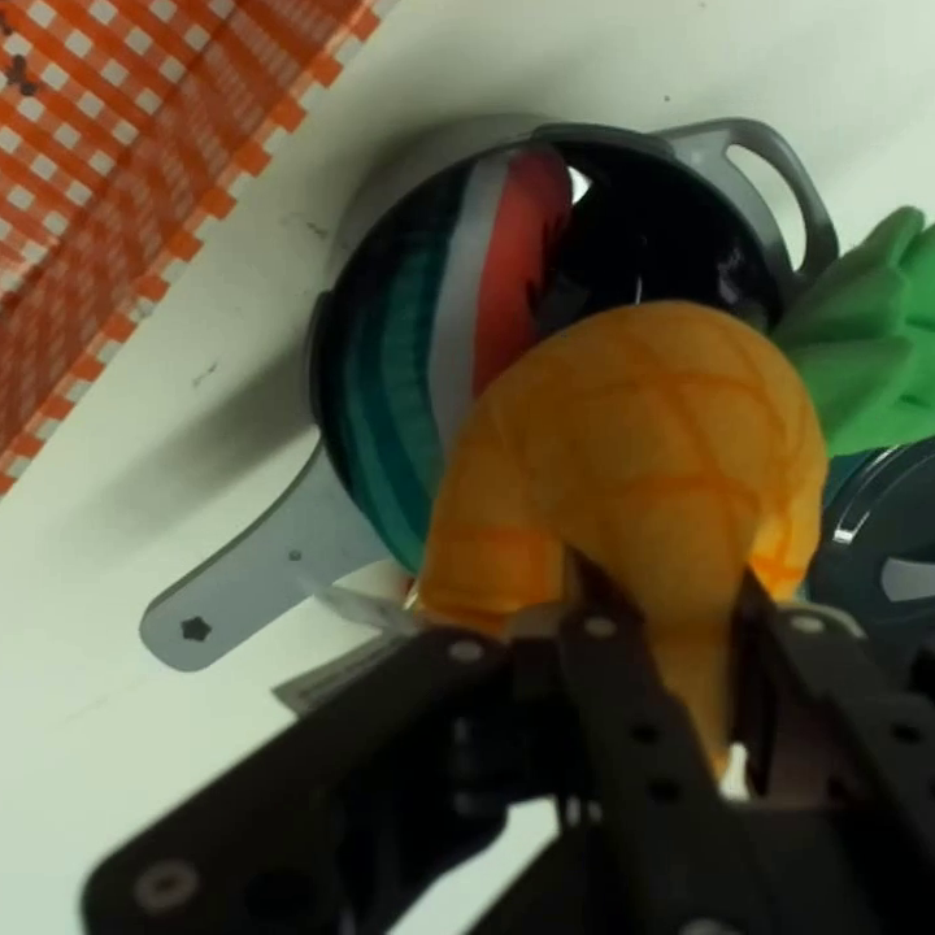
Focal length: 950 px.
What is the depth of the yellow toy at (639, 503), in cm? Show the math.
Physical size ≈ 6.3 cm
Opposite edges: (465, 428), (803, 574)
Size in the image = sqrt((803 - 465)^2 + (574 - 428)^2) = 368 px
Depth = focal length * physical size / size in the image = 950 * 6.3 / 368 = 16.3 cm
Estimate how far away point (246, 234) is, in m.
0.280
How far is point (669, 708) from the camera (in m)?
0.102
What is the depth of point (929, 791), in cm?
8.9
